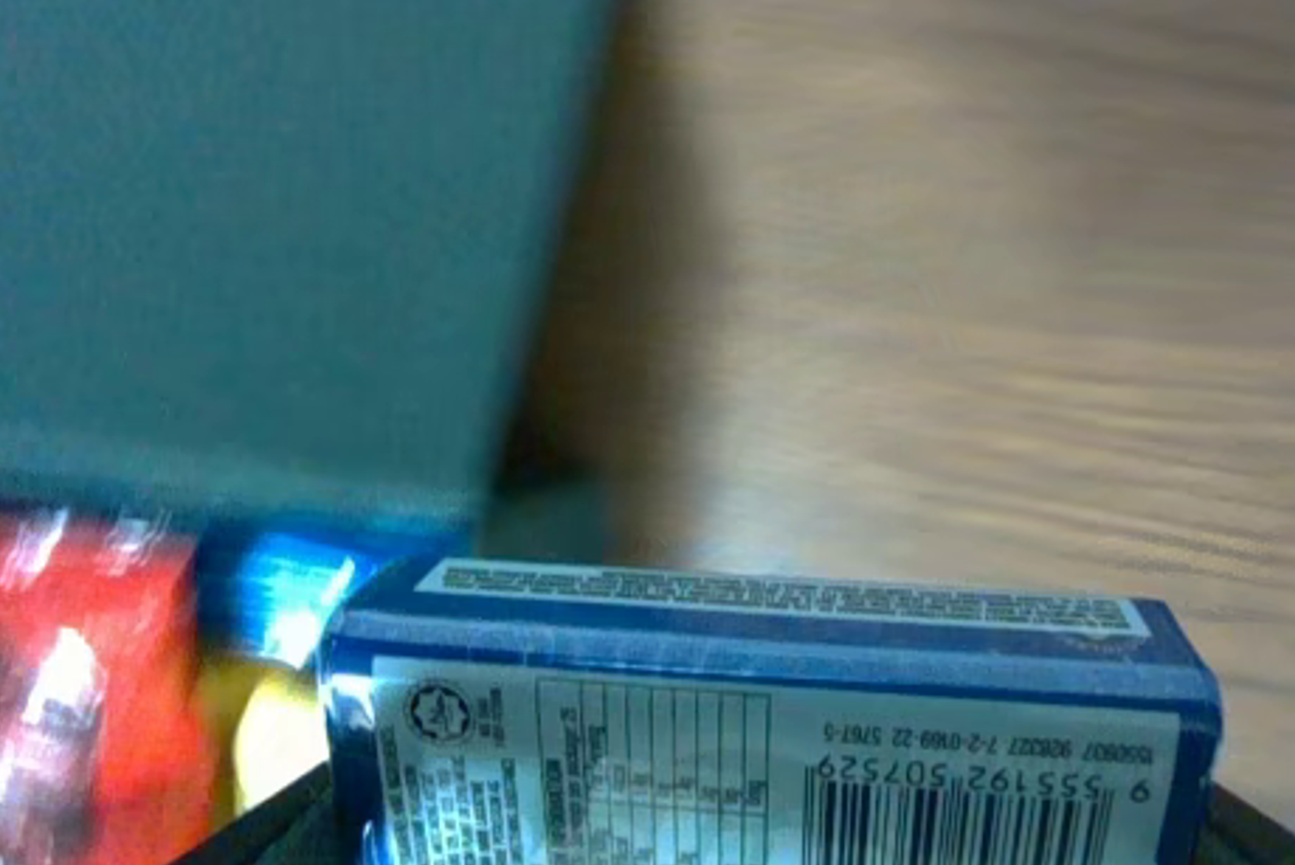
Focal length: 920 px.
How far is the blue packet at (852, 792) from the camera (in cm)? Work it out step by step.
Actual span ~ 7.3 cm
Edge pixels: (332, 763), (1204, 813)
Apparent span = sqrt((1204 - 332)**2 + (813 - 763)**2) = 873 px
Distance = focal length * actual span / apparent span = 920 * 7.3 / 873 = 7.7 cm
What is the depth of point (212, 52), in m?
0.227
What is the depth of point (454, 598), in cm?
8.1
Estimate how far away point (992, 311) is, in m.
0.234
